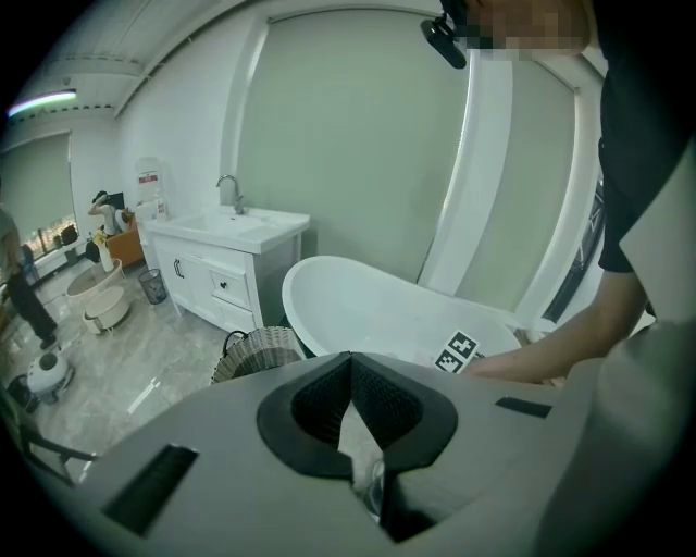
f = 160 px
The point at (x=364, y=219) sits 108.6cm from the camera.
The point at (x=446, y=317) sits 95.7cm from the camera.
The point at (x=272, y=181) sits 107.0cm from the camera.
The point at (x=371, y=171) sits 94.5cm from the camera.
The point at (x=290, y=159) sits 98.4cm from the camera.
The point at (x=430, y=240) sits 106.9cm from the camera.
As the crow flies, the point at (x=446, y=317) to the point at (x=290, y=159) is 150.4cm.
Along the camera's viewing axis, the point at (x=300, y=182) is 104.4cm out.
